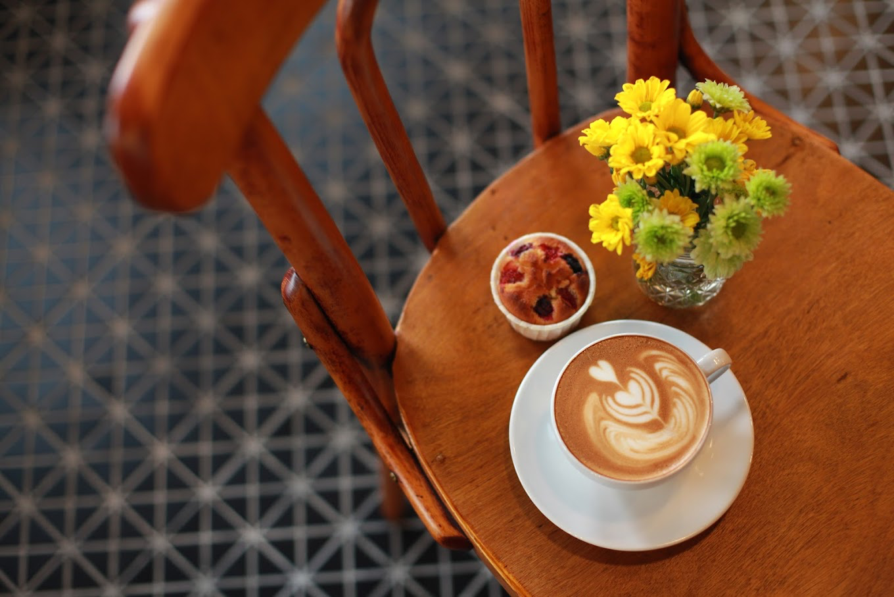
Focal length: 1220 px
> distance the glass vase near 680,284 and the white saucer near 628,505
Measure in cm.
14.7
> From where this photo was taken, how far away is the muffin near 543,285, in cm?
82.5
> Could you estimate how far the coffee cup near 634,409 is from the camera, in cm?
73.8
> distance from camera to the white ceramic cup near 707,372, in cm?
75.1
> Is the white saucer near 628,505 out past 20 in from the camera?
Yep.
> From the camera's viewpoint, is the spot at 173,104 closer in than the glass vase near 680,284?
Yep.
